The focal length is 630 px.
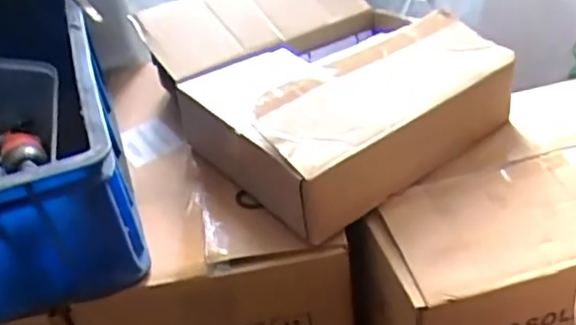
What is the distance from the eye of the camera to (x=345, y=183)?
0.565 m

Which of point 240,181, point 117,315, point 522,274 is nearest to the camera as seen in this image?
point 522,274

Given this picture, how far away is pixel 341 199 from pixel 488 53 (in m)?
0.220

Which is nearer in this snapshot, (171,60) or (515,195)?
(515,195)

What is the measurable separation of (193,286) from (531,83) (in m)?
0.791

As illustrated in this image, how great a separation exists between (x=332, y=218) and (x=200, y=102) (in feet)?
0.605

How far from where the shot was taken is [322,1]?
0.802 meters

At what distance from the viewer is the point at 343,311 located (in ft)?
2.094

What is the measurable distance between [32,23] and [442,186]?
491 mm

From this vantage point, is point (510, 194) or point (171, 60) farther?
point (171, 60)

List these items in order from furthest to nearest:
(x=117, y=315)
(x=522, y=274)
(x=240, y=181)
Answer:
(x=240, y=181)
(x=117, y=315)
(x=522, y=274)

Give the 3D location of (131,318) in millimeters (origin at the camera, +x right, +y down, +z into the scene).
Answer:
(-145, 145, 589)

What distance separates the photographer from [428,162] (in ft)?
2.055

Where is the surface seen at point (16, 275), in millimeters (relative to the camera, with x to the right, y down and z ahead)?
(-222, 93, 526)

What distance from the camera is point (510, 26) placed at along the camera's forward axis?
38.42 inches

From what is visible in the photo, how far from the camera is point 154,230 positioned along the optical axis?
24.37 inches

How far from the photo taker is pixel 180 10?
0.725 meters

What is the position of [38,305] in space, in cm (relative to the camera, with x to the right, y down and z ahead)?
(-21.6, 12.4, 55.6)

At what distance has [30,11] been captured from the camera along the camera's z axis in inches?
29.37

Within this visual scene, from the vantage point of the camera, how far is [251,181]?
0.630 m

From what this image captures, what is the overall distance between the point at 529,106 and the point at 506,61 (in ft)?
0.227

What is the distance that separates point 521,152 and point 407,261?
0.598ft
